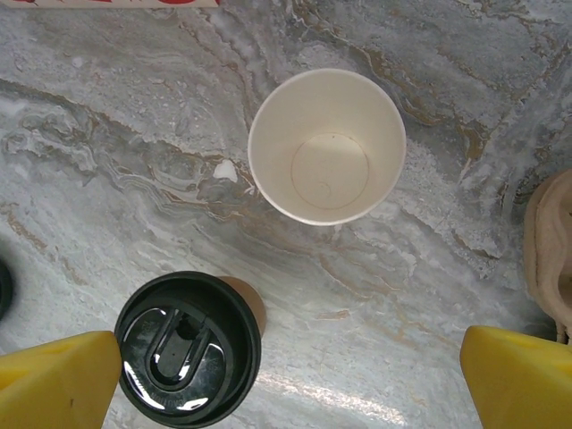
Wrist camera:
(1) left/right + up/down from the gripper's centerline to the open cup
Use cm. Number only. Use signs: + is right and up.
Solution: (3, 0)
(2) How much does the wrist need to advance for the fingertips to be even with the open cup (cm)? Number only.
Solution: 21
